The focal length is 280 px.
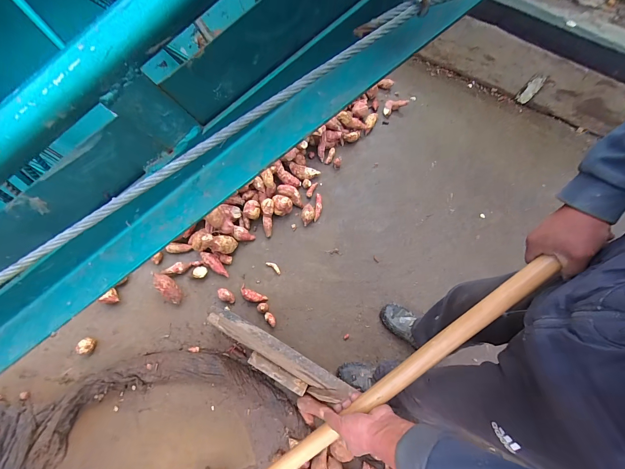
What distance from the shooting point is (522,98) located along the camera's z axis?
188.7cm

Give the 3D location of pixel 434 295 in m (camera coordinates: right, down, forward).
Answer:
(0.566, 0.282, 1.310)

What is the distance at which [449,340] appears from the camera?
474 millimetres

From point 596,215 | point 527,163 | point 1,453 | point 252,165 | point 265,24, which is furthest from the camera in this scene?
point 527,163

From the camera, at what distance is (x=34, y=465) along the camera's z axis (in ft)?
3.189

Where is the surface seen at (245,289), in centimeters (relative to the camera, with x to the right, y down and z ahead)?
(-29.7, 24.3, 125.3)

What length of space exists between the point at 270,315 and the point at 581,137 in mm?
2238

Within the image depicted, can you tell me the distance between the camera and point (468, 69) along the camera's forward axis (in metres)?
1.802

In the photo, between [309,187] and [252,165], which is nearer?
[252,165]

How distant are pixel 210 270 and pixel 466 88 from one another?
78.47 inches

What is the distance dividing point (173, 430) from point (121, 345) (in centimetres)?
39.9

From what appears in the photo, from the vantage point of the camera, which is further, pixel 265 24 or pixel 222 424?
pixel 222 424

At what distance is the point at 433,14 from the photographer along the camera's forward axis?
7.77 inches

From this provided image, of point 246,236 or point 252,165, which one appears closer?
point 252,165

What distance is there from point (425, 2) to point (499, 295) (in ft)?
1.441

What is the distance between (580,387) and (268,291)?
1.066 metres

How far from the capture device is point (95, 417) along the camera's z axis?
3.481 feet

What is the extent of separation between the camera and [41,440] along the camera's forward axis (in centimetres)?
100.0

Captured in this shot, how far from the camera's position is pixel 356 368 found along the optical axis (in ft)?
3.691

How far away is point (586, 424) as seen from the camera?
361mm

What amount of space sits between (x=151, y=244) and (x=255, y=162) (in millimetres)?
119

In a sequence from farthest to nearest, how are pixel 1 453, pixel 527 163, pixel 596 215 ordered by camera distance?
pixel 527 163 → pixel 1 453 → pixel 596 215

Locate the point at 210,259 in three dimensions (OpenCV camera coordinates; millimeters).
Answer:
(-456, 113, 1266)
